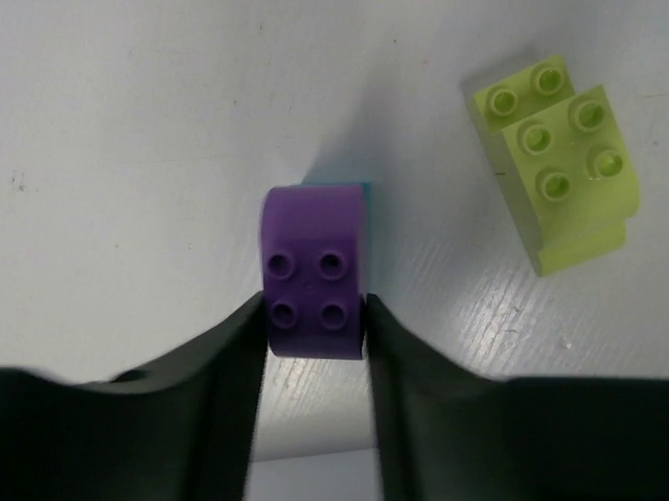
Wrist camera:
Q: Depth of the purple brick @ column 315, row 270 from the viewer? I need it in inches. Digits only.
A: 4.9
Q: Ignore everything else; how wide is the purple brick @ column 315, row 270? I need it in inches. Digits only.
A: 1.2
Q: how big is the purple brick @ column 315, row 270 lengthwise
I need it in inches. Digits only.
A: 2.2
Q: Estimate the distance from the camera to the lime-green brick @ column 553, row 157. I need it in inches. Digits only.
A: 4.9
